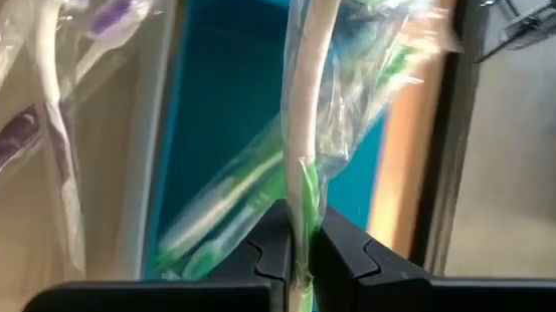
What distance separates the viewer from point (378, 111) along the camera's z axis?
0.574 ft

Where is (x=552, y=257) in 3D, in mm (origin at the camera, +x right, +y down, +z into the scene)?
(1853, 687, 2225)

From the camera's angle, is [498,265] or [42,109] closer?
[42,109]

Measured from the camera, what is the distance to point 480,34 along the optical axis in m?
0.309

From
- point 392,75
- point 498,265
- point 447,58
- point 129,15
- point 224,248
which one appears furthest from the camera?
point 498,265

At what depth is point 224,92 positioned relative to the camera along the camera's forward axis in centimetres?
19.1

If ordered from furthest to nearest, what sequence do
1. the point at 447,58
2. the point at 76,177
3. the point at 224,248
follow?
the point at 447,58 → the point at 224,248 → the point at 76,177

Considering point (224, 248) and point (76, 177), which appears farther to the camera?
point (224, 248)

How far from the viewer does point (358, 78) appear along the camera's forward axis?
157 millimetres

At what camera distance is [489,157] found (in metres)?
1.792

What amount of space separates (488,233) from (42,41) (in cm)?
223.2

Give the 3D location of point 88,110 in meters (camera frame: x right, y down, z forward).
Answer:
(-0.087, -0.021, 0.146)

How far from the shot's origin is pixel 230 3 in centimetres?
16.5

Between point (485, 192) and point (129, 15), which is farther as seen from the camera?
point (485, 192)

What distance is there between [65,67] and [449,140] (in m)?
0.305

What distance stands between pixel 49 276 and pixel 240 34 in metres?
0.171

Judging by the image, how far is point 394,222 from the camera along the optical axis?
302mm

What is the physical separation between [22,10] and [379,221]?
0.279 meters

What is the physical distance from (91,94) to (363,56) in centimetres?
12.6

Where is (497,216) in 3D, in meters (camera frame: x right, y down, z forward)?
(1.264, 0.348, 1.893)

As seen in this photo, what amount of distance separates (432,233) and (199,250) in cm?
22.7

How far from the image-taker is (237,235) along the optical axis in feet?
0.634

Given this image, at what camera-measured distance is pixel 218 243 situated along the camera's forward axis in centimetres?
19.2
